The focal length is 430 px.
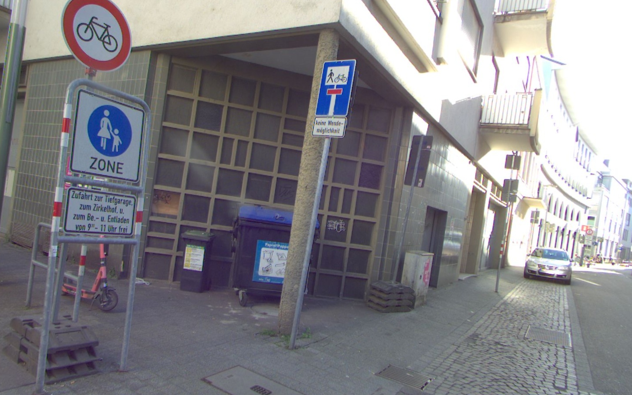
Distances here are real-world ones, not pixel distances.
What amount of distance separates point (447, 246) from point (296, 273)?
7.41 meters

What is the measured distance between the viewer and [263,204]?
7370mm

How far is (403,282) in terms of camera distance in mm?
8207

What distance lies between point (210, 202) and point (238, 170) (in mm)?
707

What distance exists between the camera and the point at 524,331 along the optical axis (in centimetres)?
790

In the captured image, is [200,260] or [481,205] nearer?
[200,260]

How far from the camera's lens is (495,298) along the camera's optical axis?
11495mm

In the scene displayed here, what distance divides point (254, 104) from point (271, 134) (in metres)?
0.57

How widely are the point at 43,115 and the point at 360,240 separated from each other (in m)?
6.64

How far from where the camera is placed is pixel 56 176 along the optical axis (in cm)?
790

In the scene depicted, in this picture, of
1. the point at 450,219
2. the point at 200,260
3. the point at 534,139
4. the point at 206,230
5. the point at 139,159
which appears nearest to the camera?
the point at 139,159

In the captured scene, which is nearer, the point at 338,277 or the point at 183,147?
the point at 183,147

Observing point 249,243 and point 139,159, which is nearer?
point 139,159

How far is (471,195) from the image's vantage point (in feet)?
44.3

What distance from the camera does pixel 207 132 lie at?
7.12 meters

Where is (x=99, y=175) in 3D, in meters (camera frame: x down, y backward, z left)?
(-0.16, -3.14, 1.62)

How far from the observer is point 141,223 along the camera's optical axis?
11.4 feet

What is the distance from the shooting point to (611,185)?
8028 centimetres

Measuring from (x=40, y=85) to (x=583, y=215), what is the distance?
70.9m

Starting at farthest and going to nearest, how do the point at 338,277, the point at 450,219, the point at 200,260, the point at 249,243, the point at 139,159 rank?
1. the point at 450,219
2. the point at 338,277
3. the point at 200,260
4. the point at 249,243
5. the point at 139,159

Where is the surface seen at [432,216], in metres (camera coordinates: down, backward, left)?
(0.49, -11.30, -2.99)

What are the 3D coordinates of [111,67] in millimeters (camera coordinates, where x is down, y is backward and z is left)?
(-1051, -3549, 1713)

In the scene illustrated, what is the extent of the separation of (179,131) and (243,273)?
2605 mm
